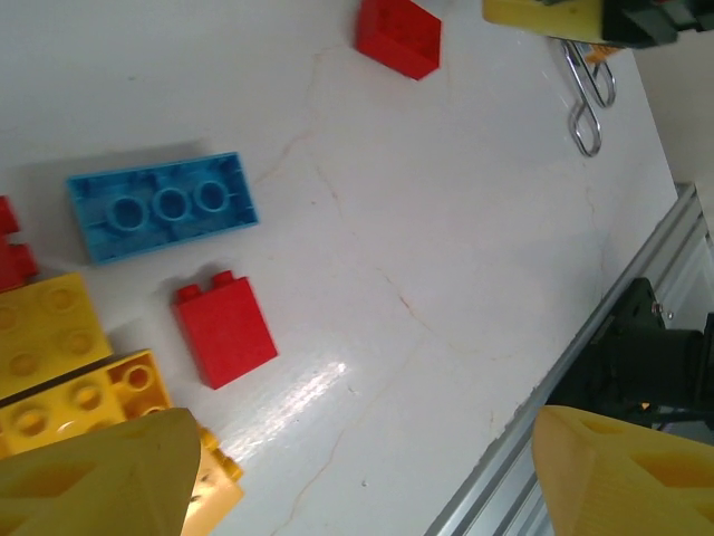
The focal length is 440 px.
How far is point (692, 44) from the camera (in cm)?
47.3
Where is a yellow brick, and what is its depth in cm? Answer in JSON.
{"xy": [50, 329], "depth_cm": 14.3}
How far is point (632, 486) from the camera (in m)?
0.061
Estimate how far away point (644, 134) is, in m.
0.473
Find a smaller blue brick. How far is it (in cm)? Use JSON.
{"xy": [135, 211], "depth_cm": 16.2}
